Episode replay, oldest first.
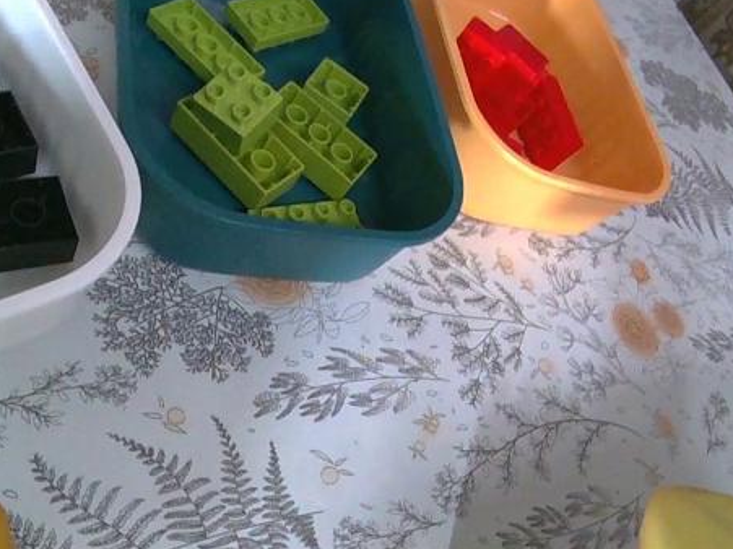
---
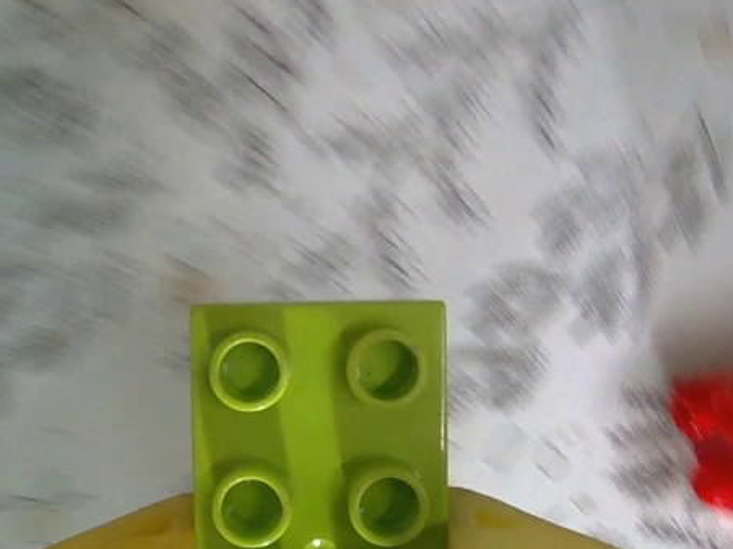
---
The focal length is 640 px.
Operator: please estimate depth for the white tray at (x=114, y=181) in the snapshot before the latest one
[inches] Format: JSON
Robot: {"value_in": 9.1}
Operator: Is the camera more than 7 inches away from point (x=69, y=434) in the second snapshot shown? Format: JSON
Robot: {"value": false}
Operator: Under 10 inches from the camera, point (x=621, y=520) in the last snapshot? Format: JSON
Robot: {"value": true}
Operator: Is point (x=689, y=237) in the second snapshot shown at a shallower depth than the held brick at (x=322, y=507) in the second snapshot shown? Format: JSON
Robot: {"value": false}
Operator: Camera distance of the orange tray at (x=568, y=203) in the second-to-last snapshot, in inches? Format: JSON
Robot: {"value_in": 15.2}
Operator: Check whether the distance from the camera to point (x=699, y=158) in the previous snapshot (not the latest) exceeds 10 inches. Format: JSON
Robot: {"value": true}
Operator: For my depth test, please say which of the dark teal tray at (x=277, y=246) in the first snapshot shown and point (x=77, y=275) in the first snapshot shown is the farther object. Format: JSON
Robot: {"value": "dark teal tray at (x=277, y=246) in the first snapshot shown"}
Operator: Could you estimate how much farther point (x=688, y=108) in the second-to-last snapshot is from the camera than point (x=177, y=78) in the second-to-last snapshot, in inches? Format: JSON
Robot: {"value_in": 12.2}
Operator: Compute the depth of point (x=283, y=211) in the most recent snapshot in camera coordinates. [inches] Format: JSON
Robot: {"value_in": 6.2}
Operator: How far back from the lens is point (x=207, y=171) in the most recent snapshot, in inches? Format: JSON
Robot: {"value_in": 6.2}
